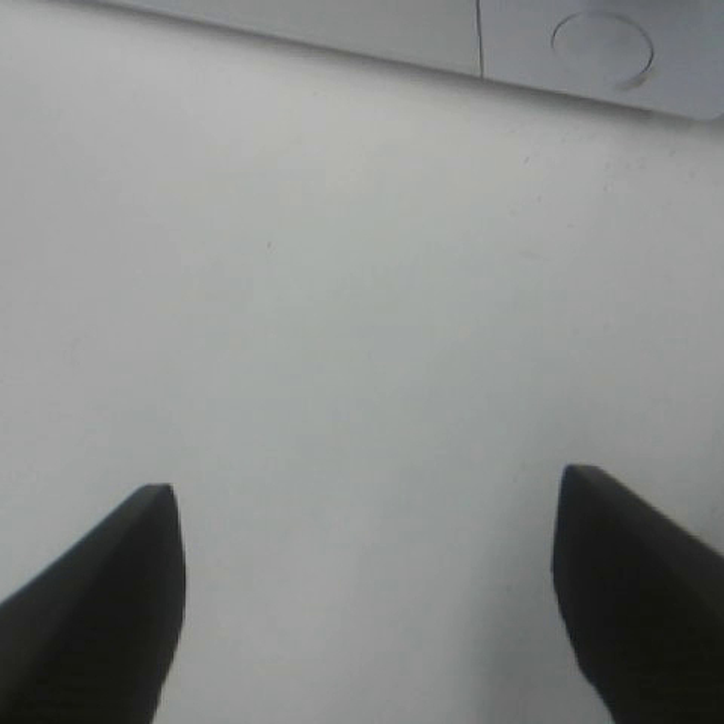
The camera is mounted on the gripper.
**Question:** Left or right: where is the round control relative to the jaws?
**Answer:** right

**Question:** fingertips to the round control, forward component along the tool axis only? Report lengths in mm. Number only.
**Answer:** 196

